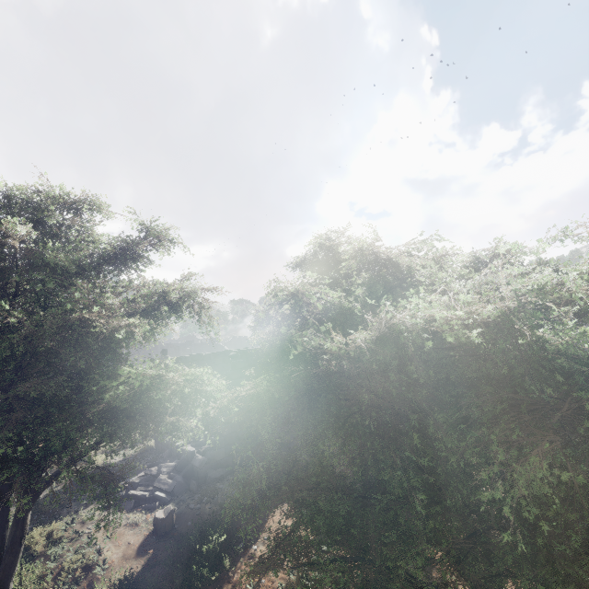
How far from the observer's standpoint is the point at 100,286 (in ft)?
25.7

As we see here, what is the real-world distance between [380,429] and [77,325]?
5.21 m

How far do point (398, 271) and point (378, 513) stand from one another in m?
3.71

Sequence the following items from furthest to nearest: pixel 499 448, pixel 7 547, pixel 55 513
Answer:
pixel 55 513, pixel 7 547, pixel 499 448

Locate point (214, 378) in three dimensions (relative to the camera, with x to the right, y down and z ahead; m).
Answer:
(-1.54, 1.63, 5.70)

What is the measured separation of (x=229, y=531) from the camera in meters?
8.30

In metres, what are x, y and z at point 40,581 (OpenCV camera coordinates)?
(-6.11, 6.88, 7.07)

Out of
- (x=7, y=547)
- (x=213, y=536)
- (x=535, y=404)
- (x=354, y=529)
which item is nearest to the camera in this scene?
(x=535, y=404)

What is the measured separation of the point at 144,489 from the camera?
1055 cm

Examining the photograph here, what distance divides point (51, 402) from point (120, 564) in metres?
5.68

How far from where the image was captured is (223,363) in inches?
719

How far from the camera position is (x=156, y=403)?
5.41 meters

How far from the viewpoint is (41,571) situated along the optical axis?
7.36 meters

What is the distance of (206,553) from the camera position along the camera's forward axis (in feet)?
24.9

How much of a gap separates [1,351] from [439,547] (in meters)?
6.34

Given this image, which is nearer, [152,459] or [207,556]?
[207,556]

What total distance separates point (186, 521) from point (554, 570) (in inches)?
386

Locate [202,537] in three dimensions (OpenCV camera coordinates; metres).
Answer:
(-2.43, 6.39, 7.73)

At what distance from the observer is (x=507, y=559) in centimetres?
295

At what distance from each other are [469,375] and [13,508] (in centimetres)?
1458

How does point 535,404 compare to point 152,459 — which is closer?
point 535,404

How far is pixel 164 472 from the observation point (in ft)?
37.5

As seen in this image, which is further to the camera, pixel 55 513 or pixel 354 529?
pixel 55 513
